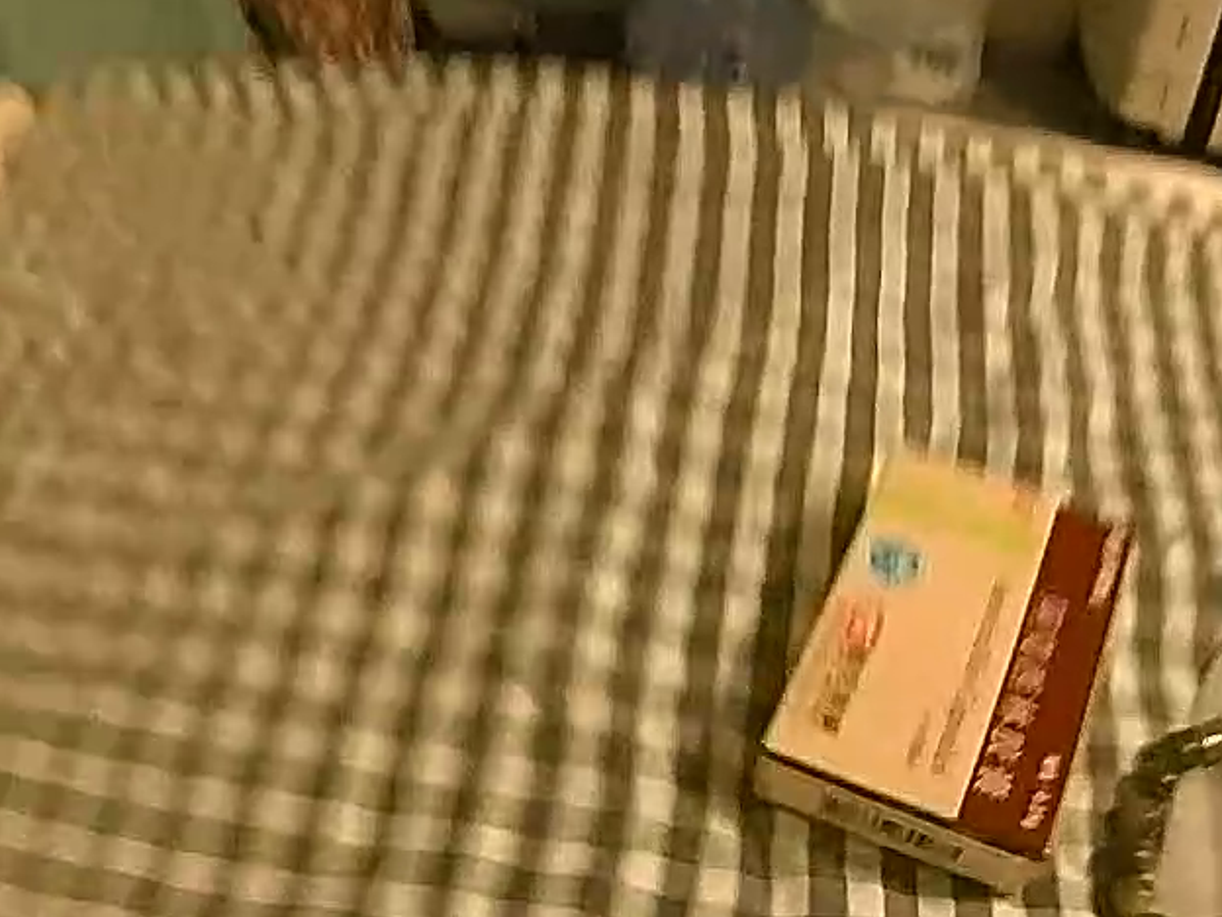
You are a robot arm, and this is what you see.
1. Would turning the camera left swing it toward or away from the cardboard box seen at x=946, y=669?
Away from
2. If air were blown at the cardboard box seen at x=946, y=669 from the photo's middle outward, which way would the cardboard box seen at x=946, y=669 be pushed, left or right?
Right
